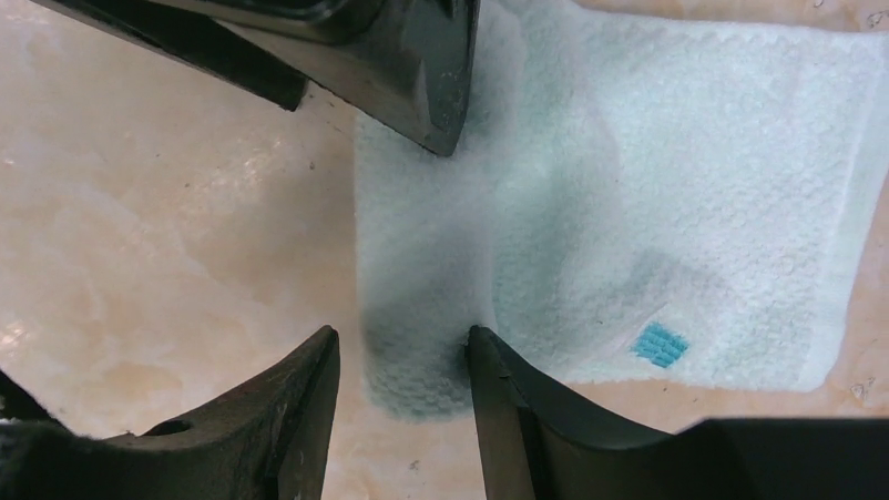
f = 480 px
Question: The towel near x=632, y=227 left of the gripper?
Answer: No

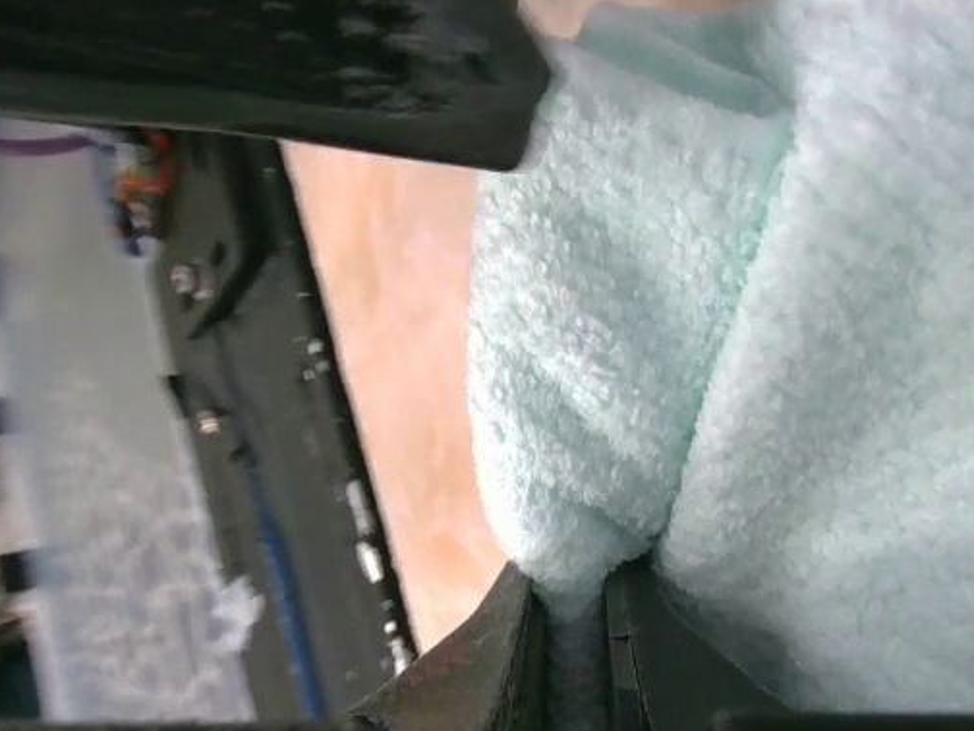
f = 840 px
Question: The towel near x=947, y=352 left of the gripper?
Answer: No

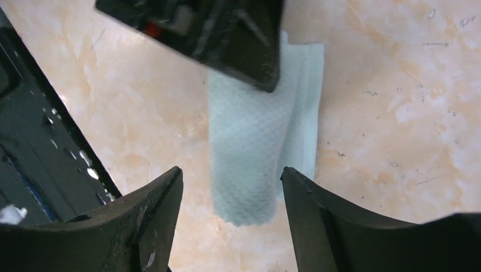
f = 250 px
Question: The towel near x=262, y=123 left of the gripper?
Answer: No

